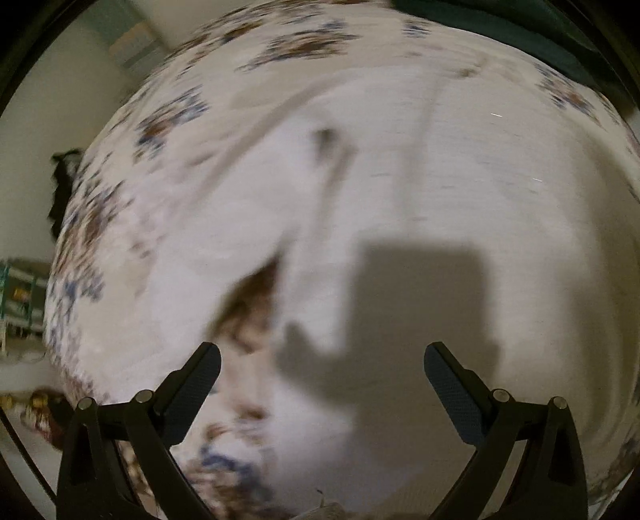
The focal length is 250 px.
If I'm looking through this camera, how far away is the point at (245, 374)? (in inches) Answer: 7.4 in
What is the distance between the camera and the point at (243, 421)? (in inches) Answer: 7.0 in
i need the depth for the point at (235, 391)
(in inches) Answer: 7.4 in
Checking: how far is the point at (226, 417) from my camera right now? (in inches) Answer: 7.1 in
